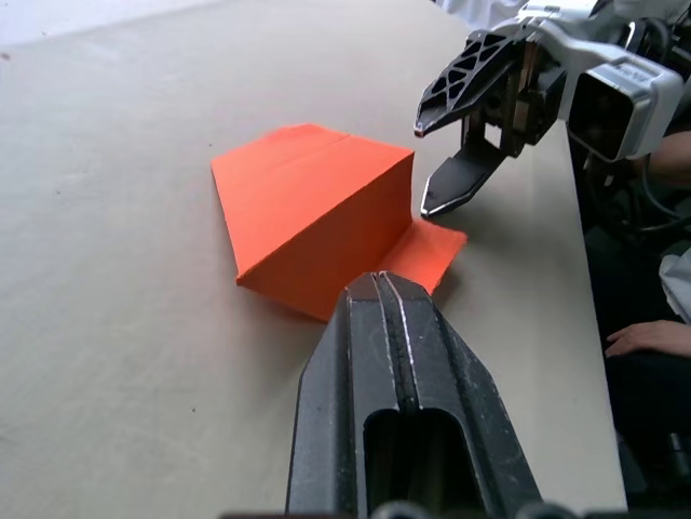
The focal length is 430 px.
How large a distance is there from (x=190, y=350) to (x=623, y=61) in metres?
0.230

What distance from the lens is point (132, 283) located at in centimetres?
15.8

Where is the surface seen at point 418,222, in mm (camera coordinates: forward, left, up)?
(223, -38, 19)

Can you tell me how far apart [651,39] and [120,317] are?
30.1 cm

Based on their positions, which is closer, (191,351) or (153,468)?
(153,468)

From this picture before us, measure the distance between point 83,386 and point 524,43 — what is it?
0.235 m

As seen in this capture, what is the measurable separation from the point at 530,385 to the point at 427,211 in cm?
10.0

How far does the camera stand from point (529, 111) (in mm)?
225

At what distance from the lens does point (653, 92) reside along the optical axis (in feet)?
0.616

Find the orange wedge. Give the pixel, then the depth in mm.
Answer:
(312, 222), 146 mm

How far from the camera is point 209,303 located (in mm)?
161

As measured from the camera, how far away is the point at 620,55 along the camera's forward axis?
0.199 meters

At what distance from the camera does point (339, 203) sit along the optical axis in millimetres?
158

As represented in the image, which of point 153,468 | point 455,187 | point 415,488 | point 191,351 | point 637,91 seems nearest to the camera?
point 415,488

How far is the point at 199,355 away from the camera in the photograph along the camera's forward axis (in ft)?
0.477

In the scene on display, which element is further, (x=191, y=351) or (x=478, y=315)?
(x=478, y=315)

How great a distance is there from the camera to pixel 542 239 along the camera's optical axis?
0.844ft

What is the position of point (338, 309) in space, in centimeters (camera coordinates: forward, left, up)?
(8.0, 0.1, -1.0)
